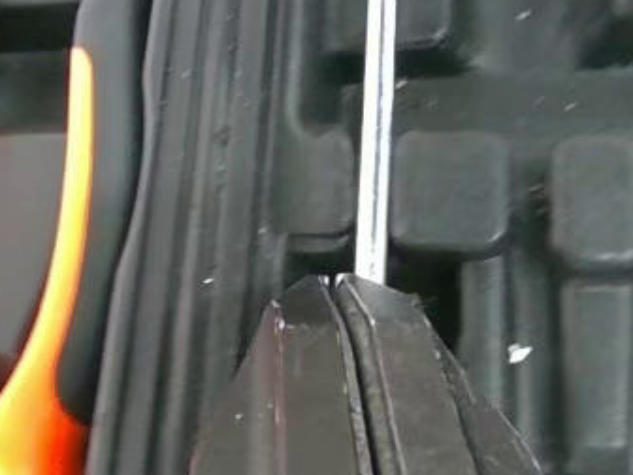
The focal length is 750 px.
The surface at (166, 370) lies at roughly 0.105 m from the camera.
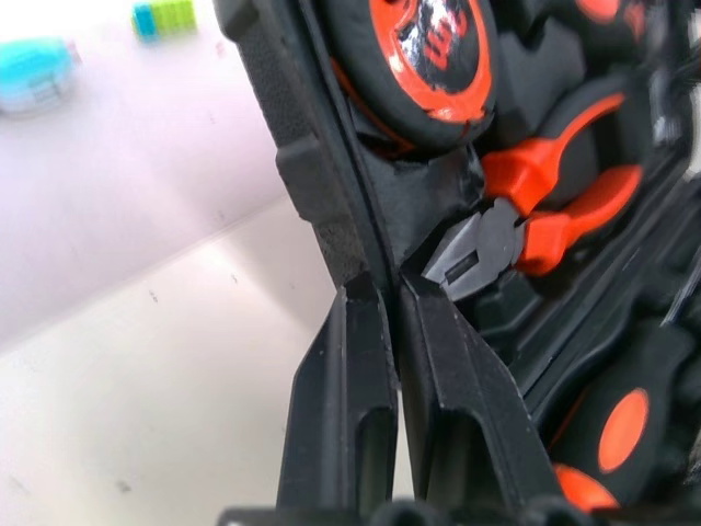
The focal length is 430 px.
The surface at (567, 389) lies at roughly 0.132 m from the camera.
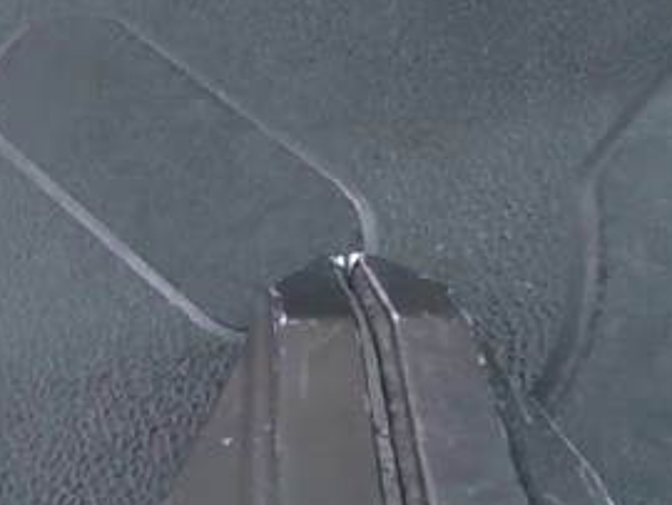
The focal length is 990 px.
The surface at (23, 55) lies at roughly 0.139 m from the camera.
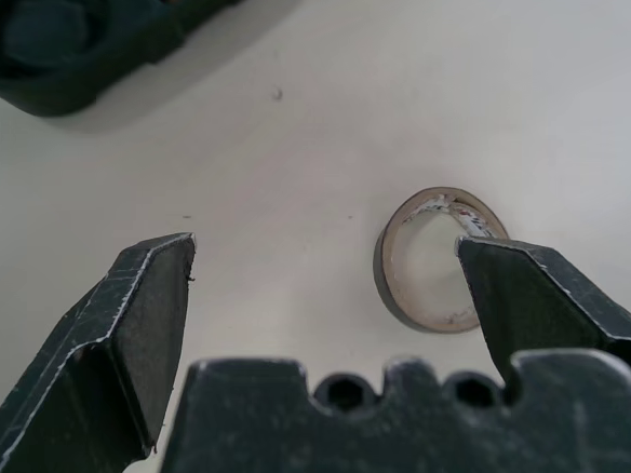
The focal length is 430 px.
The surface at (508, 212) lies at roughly 0.171 m from the camera.
